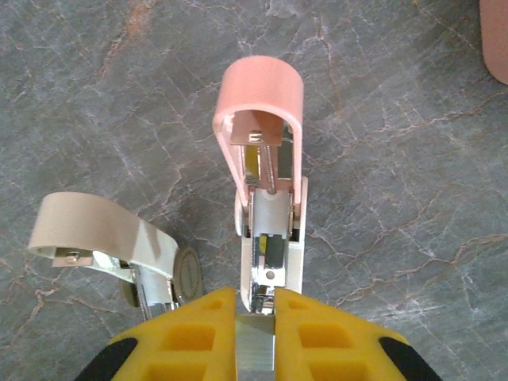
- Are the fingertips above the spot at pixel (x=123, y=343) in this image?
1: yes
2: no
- 1: yes
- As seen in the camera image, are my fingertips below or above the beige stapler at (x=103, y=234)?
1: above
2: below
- 2: below
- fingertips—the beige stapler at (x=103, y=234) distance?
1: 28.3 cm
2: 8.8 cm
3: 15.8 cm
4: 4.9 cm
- 4: 4.9 cm
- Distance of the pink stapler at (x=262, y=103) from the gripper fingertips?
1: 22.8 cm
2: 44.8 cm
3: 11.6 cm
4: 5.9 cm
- 4: 5.9 cm
